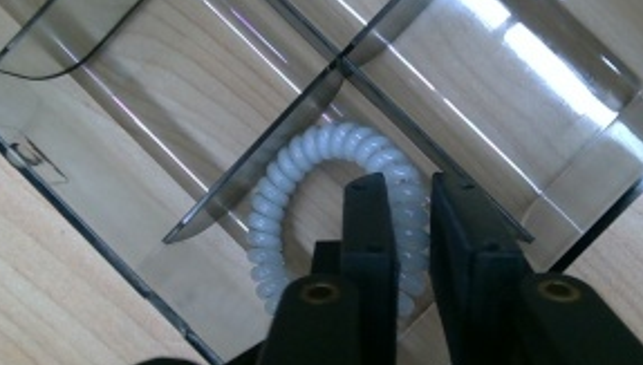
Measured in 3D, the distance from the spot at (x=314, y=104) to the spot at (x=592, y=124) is 7.6 cm.
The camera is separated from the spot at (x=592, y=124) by 12.6 cm.
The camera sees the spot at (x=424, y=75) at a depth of 13.2 cm.
